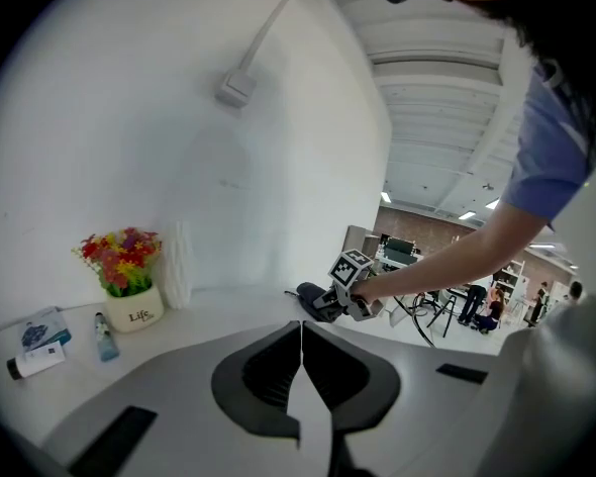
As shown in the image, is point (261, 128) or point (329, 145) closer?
point (261, 128)

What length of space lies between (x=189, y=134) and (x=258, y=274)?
496 millimetres

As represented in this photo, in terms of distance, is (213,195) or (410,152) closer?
(213,195)

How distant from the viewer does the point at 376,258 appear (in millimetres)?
3538

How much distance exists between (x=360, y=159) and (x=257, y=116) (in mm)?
892

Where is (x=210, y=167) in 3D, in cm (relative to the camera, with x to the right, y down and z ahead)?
(-22.7, -18.8, 34.9)

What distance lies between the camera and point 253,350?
0.207ft

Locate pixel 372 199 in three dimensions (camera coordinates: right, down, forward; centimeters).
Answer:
(78.5, -41.9, 150.8)

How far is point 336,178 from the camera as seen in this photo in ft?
2.75

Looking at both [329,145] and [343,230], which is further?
[343,230]

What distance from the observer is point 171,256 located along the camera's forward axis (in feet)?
0.86

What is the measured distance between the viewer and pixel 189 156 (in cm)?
30.1

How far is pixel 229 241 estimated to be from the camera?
0.45m

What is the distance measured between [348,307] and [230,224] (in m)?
0.40

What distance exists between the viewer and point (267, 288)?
0.52 metres

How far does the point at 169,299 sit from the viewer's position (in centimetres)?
27.7

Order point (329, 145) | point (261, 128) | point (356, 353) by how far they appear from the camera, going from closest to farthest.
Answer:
point (356, 353), point (261, 128), point (329, 145)

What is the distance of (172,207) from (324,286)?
1066 millimetres

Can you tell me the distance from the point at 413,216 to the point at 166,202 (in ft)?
19.01

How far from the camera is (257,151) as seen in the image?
17.13 inches

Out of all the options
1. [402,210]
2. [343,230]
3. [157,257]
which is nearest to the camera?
[157,257]

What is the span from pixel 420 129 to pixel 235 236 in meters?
2.58

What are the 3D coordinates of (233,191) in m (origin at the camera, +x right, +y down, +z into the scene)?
(-0.187, -0.139, 0.419)
